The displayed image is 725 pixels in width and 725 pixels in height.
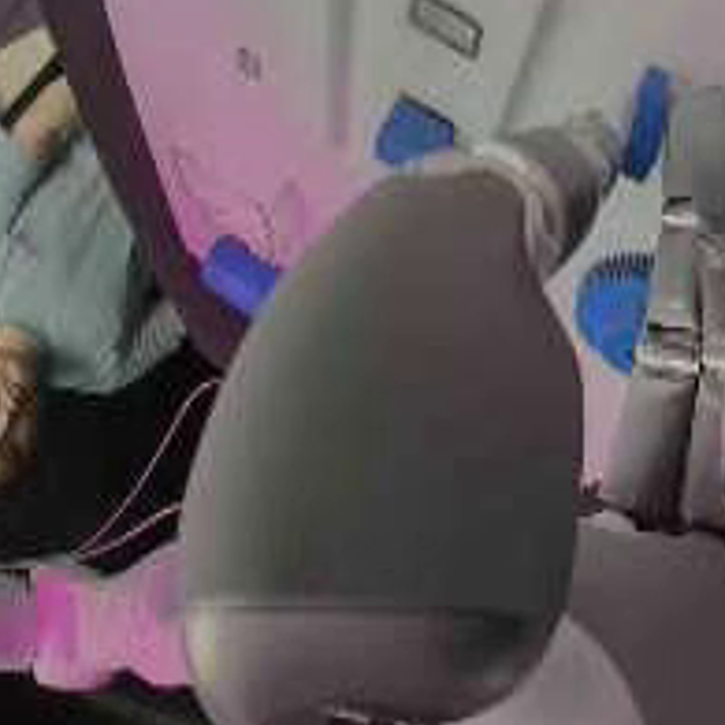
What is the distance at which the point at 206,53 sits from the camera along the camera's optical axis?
21.3 centimetres

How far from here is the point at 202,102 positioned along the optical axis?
246 millimetres

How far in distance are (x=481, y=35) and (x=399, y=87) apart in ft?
0.126

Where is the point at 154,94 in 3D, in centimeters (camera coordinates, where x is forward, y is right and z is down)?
(28.0, -13.0, -11.5)

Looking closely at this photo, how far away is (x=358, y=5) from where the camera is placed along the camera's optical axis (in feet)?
0.505

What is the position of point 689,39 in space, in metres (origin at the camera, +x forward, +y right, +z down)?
(0.097, 0.080, -0.067)

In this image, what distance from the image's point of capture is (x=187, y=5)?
0.198 meters

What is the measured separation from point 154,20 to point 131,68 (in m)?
0.066

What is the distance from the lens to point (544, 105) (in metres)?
0.140

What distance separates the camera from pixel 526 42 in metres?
0.119

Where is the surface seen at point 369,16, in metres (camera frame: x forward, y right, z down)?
(0.155, -0.003, -0.091)

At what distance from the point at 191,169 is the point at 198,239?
13.4 centimetres

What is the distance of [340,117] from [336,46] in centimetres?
3.2

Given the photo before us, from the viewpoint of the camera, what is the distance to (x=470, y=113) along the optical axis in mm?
149

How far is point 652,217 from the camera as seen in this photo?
146 millimetres

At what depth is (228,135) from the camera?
252 mm

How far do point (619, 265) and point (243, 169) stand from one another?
0.639ft

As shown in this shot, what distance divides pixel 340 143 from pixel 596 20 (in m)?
0.123
